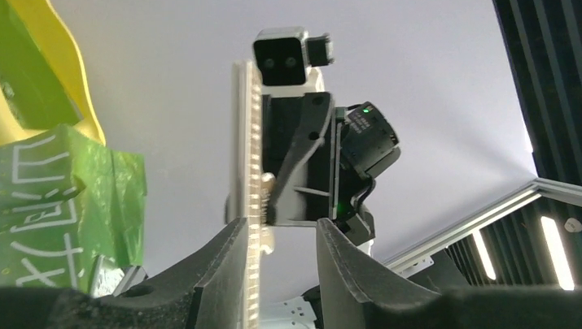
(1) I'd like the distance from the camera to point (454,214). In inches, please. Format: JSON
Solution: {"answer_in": 33.2}
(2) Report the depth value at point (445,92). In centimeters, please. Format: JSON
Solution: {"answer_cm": 76.7}
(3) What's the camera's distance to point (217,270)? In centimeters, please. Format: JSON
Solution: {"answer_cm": 8.7}
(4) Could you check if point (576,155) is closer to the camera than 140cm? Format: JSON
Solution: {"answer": false}
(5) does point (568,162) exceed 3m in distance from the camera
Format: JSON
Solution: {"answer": false}
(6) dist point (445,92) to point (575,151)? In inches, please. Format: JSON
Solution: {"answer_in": 71.9}
